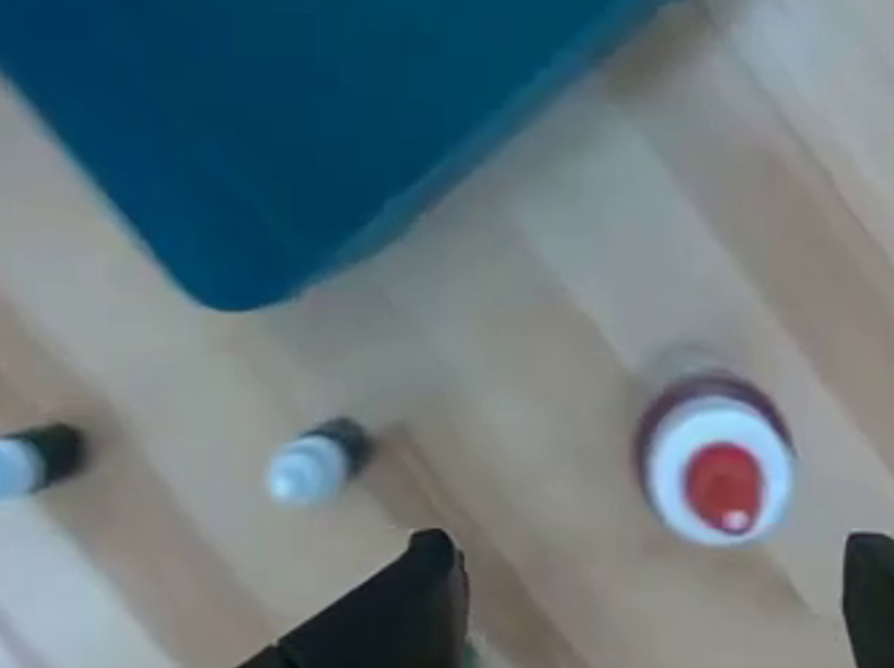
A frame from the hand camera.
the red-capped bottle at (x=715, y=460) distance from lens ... 16.7 centimetres
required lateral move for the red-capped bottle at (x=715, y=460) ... right
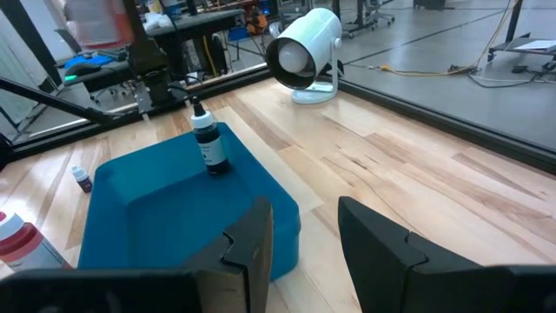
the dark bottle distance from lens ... 39.7 centimetres
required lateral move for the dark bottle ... left
